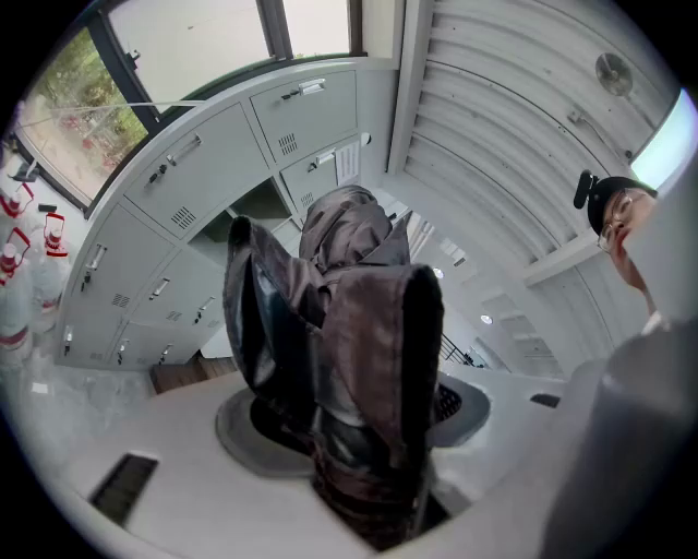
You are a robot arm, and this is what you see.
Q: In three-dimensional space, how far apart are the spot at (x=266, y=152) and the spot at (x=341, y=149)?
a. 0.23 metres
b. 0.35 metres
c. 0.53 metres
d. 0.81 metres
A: b
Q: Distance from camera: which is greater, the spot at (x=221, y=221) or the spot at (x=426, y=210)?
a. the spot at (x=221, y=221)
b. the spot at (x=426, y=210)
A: b
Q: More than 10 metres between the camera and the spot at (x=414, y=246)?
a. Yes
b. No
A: b
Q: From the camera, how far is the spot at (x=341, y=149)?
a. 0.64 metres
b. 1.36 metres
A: a
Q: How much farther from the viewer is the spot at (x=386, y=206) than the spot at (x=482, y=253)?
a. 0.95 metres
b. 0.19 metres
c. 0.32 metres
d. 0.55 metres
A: a
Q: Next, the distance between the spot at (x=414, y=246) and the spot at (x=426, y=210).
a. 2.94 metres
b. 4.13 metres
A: b
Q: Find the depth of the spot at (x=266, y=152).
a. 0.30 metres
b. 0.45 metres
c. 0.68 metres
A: b
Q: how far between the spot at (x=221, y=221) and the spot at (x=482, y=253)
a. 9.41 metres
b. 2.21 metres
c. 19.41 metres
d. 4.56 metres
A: b
